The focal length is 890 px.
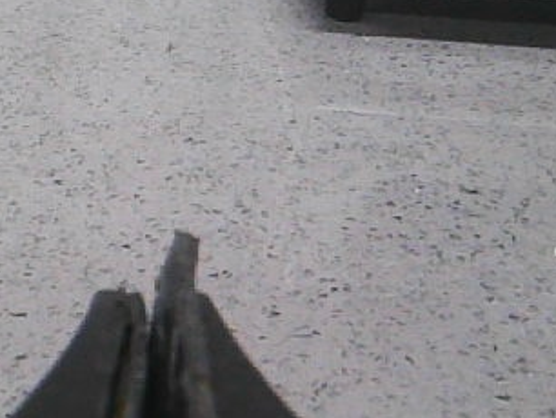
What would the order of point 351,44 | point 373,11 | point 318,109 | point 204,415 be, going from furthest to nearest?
point 373,11 → point 351,44 → point 318,109 → point 204,415

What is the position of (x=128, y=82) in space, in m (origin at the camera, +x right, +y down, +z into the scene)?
(-0.055, -0.046, 0.321)

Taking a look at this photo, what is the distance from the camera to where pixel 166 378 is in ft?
0.347

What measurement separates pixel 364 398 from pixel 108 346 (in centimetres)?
11.3

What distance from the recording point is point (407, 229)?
0.864 ft

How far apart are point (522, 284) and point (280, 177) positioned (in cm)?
7.5

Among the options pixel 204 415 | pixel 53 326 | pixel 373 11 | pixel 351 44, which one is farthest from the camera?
pixel 373 11

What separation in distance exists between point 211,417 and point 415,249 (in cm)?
17.5

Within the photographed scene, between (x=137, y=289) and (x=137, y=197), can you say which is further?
(x=137, y=197)

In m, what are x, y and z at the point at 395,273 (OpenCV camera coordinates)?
(0.031, 0.017, 0.245)

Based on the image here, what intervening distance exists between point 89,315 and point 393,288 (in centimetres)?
13.9

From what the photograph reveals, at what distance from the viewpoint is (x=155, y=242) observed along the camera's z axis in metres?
0.242

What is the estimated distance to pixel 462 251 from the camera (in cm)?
25.7

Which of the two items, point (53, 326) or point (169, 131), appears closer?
point (53, 326)

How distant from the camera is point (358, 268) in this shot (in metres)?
0.244

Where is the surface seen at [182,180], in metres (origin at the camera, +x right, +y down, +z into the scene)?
(-0.029, -0.008, 0.270)

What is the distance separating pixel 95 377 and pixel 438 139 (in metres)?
0.236

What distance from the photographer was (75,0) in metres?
0.385

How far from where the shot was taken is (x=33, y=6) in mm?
373

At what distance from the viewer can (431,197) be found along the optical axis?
0.921 ft

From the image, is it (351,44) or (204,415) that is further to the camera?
(351,44)

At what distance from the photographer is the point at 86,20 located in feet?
1.201

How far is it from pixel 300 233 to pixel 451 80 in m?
0.131
